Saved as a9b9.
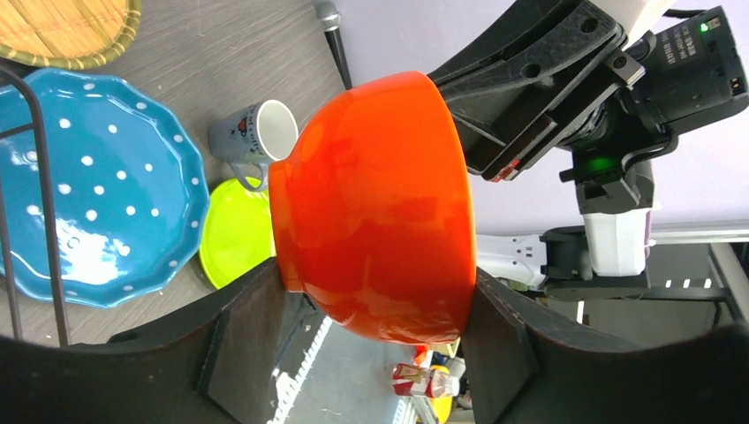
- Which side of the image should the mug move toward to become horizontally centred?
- Right
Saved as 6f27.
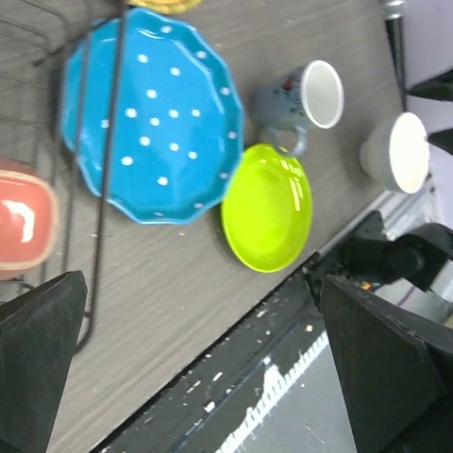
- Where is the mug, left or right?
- Right
